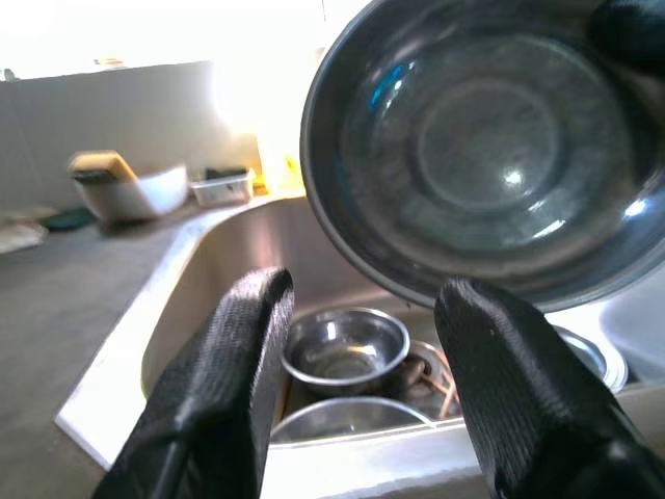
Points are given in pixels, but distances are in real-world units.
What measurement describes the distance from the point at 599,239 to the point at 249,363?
0.505 feet

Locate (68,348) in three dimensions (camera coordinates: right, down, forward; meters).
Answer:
(-0.177, 0.067, 0.277)

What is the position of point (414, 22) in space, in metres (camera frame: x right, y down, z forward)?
(0.032, -0.092, 0.173)

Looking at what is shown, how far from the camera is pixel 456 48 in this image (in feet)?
0.586

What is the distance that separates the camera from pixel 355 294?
2.133 feet

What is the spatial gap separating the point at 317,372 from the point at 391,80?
0.409 meters

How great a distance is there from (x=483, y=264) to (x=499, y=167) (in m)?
0.043

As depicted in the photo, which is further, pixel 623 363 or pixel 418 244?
pixel 623 363

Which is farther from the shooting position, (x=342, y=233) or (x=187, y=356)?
(x=342, y=233)

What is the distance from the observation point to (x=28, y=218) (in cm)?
59.2

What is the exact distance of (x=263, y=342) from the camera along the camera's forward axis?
0.068m

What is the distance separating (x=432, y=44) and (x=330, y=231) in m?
0.092

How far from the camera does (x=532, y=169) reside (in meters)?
0.180

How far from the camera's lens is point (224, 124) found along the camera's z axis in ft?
2.058

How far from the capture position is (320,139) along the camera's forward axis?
181mm

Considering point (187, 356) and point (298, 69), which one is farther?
point (298, 69)

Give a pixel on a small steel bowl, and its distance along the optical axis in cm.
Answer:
[345, 348], 56.9 cm

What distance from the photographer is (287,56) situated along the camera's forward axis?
607mm
